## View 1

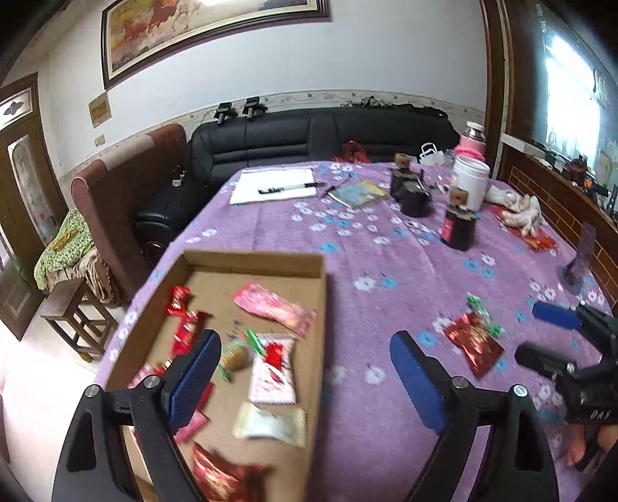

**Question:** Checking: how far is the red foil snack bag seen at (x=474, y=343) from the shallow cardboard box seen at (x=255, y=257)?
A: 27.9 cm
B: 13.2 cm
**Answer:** A

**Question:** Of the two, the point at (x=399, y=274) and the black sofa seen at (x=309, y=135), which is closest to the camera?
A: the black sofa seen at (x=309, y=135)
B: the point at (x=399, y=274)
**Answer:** B

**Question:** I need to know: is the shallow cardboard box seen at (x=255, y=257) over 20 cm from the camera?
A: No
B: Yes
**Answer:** B

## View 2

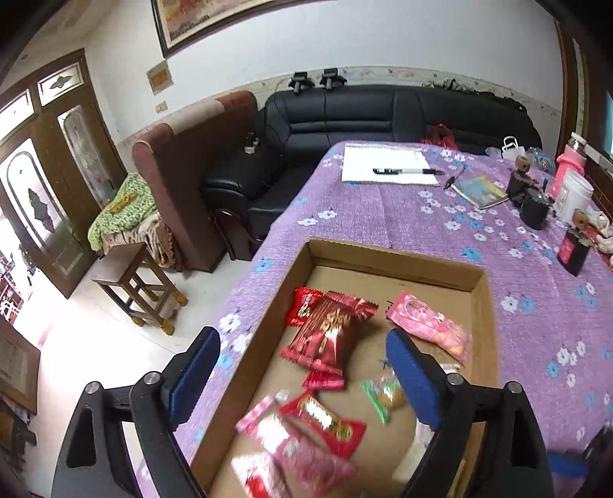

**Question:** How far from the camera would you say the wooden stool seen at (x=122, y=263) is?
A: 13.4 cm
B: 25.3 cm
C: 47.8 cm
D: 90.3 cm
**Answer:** D

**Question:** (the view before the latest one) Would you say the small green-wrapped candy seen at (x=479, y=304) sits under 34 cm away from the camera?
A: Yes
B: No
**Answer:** A

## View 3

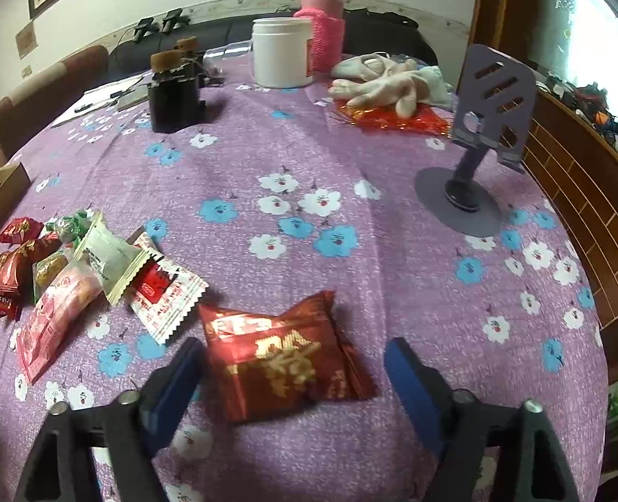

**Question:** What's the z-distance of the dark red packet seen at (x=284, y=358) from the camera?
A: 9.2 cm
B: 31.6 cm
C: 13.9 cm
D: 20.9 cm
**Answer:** A

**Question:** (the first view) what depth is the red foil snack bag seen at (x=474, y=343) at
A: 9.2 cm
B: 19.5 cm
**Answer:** B

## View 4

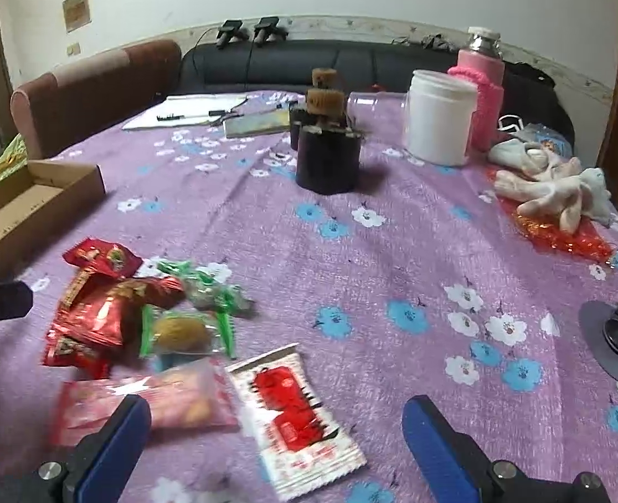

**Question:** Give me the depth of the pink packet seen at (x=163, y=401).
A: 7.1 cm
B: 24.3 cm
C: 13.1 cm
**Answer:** C

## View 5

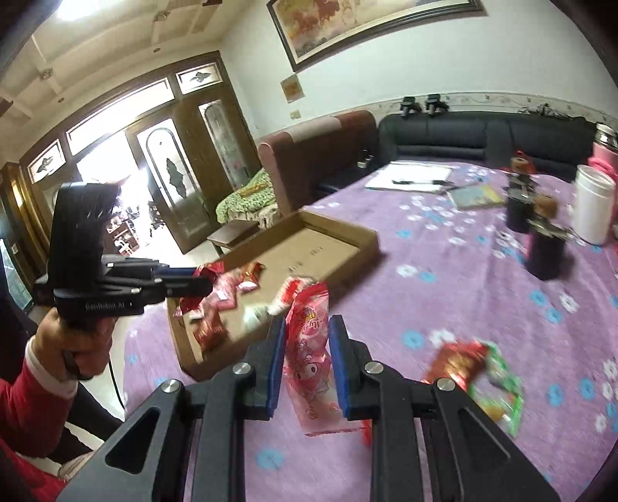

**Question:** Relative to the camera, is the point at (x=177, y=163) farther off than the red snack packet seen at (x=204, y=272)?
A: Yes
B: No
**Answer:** A

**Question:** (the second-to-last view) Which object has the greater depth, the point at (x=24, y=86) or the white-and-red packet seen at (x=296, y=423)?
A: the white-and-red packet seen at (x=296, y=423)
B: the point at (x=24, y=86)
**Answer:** B

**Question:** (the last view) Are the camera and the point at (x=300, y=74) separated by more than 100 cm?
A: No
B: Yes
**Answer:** B

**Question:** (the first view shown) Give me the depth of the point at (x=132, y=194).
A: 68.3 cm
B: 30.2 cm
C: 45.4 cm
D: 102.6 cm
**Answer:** D

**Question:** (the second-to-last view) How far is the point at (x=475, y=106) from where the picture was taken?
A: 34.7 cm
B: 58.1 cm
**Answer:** A

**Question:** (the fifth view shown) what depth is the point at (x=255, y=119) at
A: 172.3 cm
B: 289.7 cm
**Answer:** B

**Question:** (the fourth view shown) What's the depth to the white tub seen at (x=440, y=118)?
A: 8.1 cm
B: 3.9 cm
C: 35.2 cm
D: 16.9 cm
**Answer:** C

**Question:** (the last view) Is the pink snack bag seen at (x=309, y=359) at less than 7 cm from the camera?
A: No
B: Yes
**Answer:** A

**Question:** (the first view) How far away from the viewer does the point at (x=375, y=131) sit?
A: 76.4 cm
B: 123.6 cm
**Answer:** B

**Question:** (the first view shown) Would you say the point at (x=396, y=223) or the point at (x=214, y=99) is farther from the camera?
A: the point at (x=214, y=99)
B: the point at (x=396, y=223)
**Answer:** A

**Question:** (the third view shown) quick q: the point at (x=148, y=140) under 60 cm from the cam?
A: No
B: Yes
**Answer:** B

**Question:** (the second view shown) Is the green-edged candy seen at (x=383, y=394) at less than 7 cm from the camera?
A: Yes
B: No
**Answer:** B

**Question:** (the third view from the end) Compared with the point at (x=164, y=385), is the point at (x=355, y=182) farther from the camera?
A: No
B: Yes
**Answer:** B

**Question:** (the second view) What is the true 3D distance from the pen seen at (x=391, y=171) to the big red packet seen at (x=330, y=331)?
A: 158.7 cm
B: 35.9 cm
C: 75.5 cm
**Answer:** B

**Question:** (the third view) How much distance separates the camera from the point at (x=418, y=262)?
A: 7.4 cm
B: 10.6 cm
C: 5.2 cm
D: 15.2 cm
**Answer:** D

